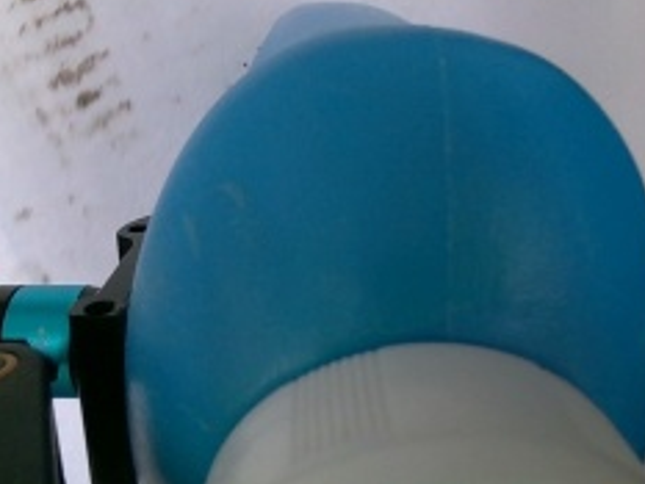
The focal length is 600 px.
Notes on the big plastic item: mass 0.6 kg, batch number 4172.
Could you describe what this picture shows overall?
A rounded blue plastic object with a white, ridged cap-like part fills most of the view. Black and teal mechanical parts sit along the left edge, and behind everything is a pale surface with some brownish marks.
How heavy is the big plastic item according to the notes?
The notes give its mass as 0.6 kg.
How much is the distance from point (416, 114) to the bottle at (397, 230), in millimeters?
Approximately 16mm.
Figure out whether point (156, 112) or the bottle at (397, 230) is nearer the camera.
The bottle at (397, 230).
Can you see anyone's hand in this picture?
No, there is no hand in view.
Estimate depth: point (408, 311). Measure in millimeters.
Approximately 79mm.
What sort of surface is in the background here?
A whitish surface with brownish marks
